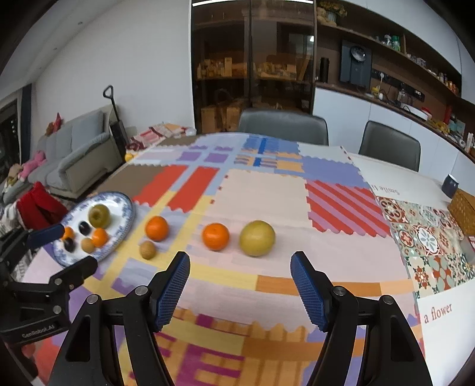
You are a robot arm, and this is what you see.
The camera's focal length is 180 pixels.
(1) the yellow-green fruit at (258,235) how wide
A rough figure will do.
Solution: approximately 5 cm
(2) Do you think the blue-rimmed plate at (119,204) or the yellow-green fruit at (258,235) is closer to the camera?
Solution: the yellow-green fruit
